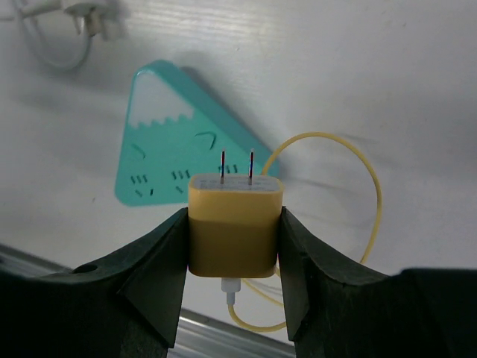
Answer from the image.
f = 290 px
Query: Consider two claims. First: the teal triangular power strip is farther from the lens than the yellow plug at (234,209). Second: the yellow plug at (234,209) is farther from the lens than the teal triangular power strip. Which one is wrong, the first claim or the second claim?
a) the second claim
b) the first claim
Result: a) the second claim
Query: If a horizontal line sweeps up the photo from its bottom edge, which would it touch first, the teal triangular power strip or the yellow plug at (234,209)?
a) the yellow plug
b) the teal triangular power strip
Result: a) the yellow plug
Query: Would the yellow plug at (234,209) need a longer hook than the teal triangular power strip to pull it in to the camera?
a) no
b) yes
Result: a) no
